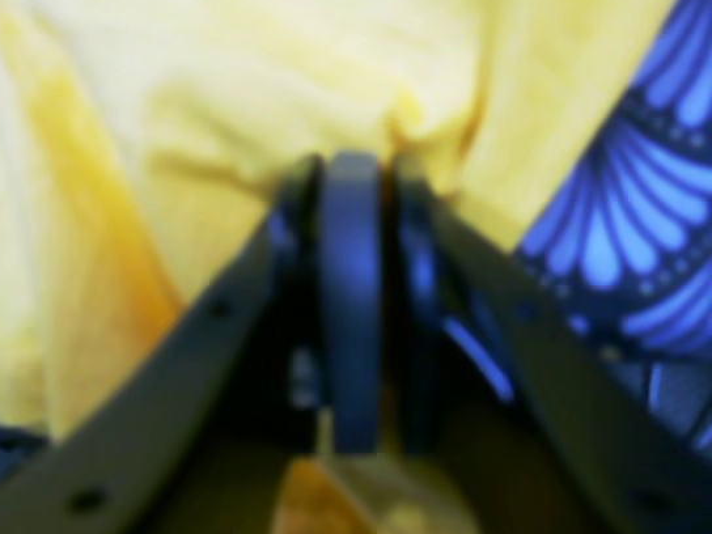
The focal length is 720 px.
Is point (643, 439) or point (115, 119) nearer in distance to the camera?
point (643, 439)

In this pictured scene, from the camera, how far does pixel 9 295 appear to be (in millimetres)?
168

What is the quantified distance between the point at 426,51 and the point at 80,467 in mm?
83

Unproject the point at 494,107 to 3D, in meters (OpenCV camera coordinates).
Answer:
(0.021, -0.025, 0.110)

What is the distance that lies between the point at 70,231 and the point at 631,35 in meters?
0.113

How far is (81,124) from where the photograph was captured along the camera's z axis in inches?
5.97

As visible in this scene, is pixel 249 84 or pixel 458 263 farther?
pixel 249 84

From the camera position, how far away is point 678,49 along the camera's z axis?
0.100 meters

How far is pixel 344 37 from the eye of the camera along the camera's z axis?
12.4 cm

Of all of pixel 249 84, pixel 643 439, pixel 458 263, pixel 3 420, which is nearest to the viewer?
pixel 643 439

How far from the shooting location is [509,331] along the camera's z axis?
79 mm

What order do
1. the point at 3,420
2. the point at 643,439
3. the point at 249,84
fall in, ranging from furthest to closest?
the point at 3,420, the point at 249,84, the point at 643,439

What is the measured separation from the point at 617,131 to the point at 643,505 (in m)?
0.064

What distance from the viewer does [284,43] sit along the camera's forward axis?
0.128 metres

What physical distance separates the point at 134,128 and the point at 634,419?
0.104m

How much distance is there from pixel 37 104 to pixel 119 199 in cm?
3.0

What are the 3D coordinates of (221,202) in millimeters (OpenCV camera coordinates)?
(-24, -12, 132)

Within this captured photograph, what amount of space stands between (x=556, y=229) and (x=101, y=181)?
93mm

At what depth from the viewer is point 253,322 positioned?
3.20 inches

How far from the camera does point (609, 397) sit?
71mm

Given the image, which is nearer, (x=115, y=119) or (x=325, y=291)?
(x=325, y=291)

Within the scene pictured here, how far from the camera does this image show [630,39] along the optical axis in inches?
3.95

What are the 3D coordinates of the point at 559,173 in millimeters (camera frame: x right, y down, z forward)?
(31, -14, 107)
